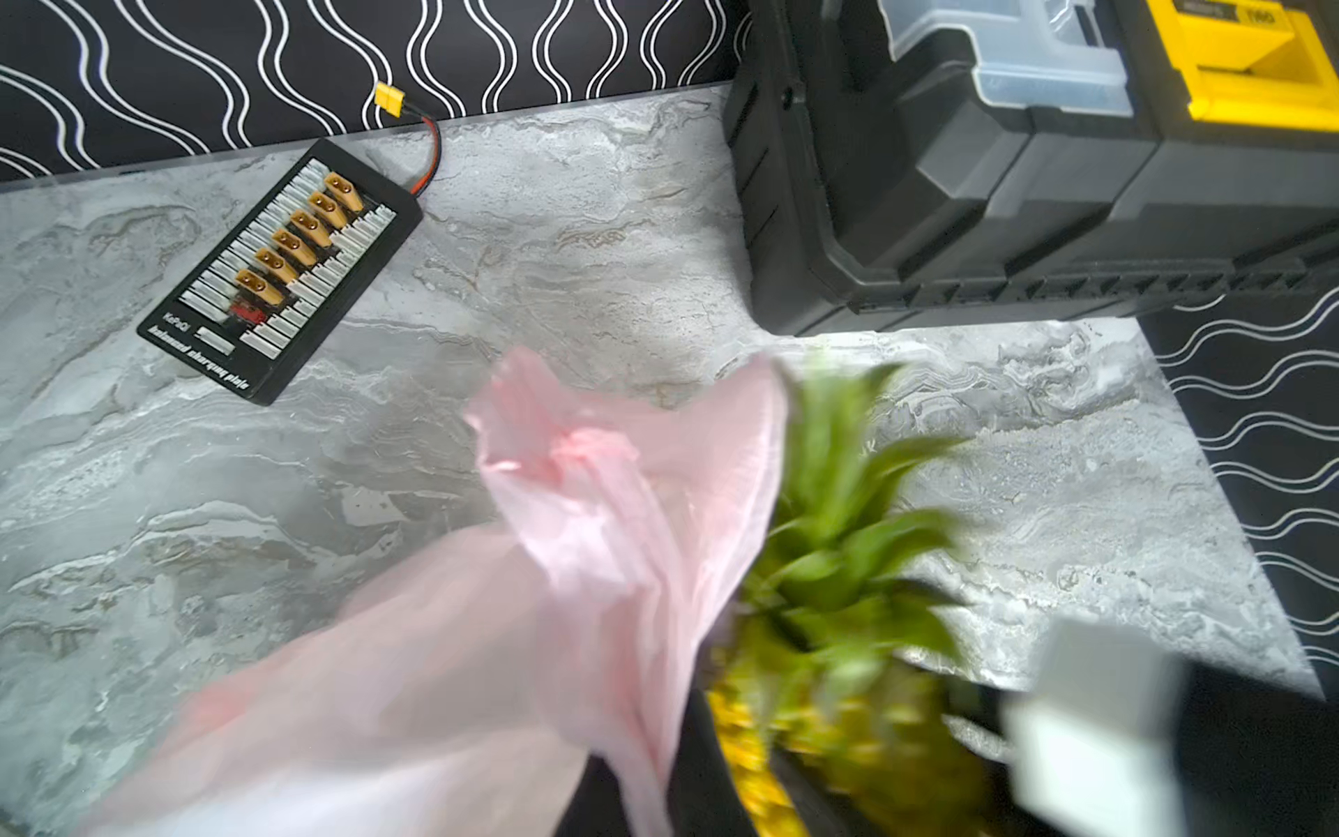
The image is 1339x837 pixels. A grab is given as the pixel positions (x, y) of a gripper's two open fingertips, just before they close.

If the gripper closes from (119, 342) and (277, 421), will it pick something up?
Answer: No

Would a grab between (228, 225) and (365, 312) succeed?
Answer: Yes

